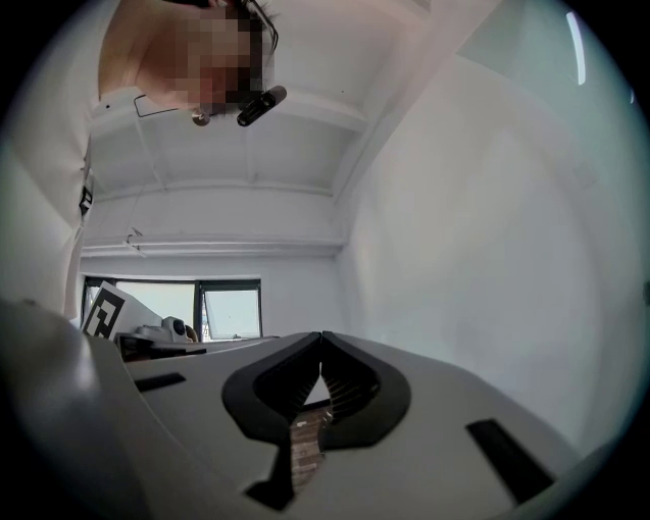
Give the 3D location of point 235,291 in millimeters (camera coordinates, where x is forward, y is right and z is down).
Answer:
(1974, -1258, 437)

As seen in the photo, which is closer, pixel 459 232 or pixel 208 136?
pixel 459 232

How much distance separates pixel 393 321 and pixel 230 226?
7.042 feet

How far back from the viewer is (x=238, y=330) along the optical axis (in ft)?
6.175

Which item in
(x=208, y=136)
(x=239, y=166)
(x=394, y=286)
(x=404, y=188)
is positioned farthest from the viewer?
(x=239, y=166)

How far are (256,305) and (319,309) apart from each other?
898 millimetres

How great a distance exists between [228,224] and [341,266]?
162.3 centimetres

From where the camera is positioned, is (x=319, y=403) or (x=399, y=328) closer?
(x=399, y=328)

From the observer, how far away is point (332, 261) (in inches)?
88.55

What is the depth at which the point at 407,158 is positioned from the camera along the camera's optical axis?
934 millimetres

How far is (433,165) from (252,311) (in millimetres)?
2472

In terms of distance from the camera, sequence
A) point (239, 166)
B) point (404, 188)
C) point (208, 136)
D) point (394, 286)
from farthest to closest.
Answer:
point (239, 166), point (208, 136), point (394, 286), point (404, 188)

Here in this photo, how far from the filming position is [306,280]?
2034 millimetres

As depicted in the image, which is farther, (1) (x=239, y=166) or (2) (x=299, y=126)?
(1) (x=239, y=166)

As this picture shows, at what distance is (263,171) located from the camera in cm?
210.3

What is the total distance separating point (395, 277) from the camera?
1.156 m

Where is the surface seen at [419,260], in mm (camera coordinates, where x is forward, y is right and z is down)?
(934, 631, 4)

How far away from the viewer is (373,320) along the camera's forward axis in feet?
4.667

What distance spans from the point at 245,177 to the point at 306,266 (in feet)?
5.654

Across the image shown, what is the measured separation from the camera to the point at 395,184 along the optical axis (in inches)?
42.70

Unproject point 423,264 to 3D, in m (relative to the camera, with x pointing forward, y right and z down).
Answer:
(0.901, 0.640, 0.030)

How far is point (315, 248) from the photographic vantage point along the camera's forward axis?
1.921 metres

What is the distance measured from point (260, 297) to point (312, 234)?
1.092 m
